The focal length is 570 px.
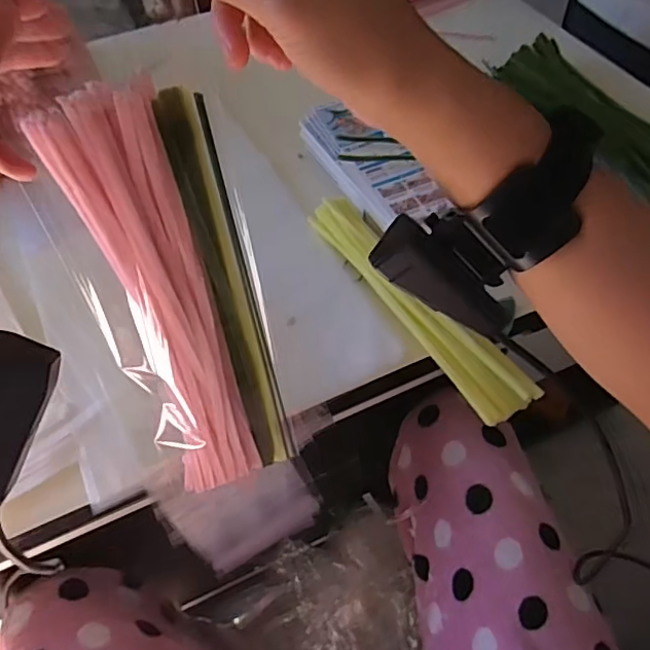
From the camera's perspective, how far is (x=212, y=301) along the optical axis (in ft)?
1.09

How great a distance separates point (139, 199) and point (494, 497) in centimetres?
42.8

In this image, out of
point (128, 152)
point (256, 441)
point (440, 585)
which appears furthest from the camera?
point (440, 585)

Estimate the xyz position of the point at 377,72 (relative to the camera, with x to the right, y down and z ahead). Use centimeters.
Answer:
(2.0, -9.6, 21.9)

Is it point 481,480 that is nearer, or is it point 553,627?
point 553,627

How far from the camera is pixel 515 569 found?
1.669 feet

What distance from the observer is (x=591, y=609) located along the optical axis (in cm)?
51.0

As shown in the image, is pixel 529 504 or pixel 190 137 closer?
pixel 190 137

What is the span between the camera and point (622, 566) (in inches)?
24.73

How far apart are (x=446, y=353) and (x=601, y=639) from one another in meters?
0.28

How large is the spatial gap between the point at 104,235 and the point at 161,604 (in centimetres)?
47.8

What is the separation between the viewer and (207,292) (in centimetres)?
32.5

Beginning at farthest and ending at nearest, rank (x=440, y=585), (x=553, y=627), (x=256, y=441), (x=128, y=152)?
(x=440, y=585) → (x=553, y=627) → (x=256, y=441) → (x=128, y=152)

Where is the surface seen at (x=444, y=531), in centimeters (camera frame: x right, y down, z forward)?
(11.5, 19.9, 55.3)

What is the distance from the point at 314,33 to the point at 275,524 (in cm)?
44.1

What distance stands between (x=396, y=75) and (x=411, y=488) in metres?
0.47

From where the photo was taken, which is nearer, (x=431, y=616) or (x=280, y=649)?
(x=431, y=616)

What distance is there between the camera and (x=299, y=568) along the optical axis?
790 mm

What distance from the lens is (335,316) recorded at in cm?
59.6

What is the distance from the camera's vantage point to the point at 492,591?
50.4 cm

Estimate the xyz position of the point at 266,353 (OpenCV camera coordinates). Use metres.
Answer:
(-0.039, 0.019, 0.387)

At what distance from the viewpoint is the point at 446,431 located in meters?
0.59

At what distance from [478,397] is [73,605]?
41.4 cm
